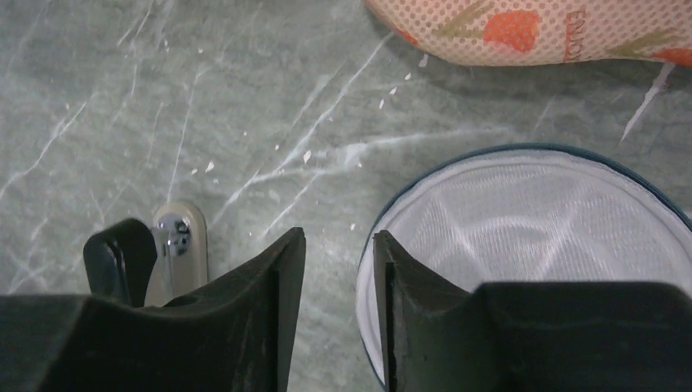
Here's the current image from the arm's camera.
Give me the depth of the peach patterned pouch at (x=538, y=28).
The peach patterned pouch at (x=538, y=28) sits about 13.9 centimetres away.
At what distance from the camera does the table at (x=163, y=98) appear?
It's 23.0 centimetres away.
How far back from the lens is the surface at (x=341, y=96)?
Roughly 19.8 centimetres from the viewpoint.
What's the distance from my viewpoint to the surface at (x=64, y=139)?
Roughly 25.8 centimetres.
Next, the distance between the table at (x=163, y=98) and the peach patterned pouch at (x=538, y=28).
I get 21.8 centimetres.
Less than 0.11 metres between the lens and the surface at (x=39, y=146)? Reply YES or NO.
NO
